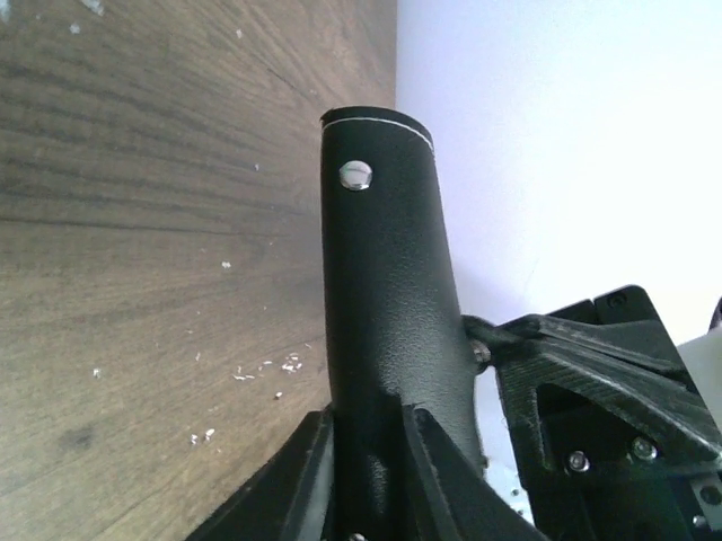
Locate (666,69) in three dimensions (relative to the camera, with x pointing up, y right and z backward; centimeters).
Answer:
(31.0, 45.4, -66.0)

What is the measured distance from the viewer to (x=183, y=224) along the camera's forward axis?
0.796ft

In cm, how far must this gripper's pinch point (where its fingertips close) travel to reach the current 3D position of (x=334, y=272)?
3.9

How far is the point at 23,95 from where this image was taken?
158 millimetres

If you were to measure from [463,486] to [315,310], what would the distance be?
1.222 ft

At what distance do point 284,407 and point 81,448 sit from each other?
0.198 metres

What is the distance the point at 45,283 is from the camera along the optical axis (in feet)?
0.551

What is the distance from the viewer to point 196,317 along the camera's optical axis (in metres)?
0.256

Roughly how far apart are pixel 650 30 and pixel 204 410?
80.3cm

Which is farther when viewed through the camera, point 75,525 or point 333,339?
point 75,525

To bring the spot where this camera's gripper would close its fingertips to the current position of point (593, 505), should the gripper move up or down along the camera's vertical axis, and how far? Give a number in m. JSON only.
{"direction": "down", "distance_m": 0.047}

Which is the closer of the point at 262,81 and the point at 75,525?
the point at 75,525

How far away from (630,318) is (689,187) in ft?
2.068

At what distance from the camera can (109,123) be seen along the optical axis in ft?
0.635

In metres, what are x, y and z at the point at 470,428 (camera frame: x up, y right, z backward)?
(-0.037, 0.025, -0.106)

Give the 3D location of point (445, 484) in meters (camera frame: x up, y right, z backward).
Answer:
(-0.029, 0.011, -0.062)

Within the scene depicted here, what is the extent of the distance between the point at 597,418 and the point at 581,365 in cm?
4.4

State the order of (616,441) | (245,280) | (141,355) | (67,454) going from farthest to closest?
(245,280) > (141,355) > (67,454) > (616,441)

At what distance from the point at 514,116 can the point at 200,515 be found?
0.705 m

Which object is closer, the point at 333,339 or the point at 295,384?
the point at 333,339

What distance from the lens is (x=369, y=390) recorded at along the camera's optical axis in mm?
97

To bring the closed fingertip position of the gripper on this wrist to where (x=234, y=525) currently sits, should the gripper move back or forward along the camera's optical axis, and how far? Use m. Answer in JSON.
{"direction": "back", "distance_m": 0.042}

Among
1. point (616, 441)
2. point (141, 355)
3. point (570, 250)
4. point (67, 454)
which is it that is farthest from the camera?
point (570, 250)

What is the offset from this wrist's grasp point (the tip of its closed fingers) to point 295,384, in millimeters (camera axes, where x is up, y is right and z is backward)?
(-63, -63, -296)

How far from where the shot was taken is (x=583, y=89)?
0.694 metres

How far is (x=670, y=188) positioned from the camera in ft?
2.177

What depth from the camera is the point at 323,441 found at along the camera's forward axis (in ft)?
0.251
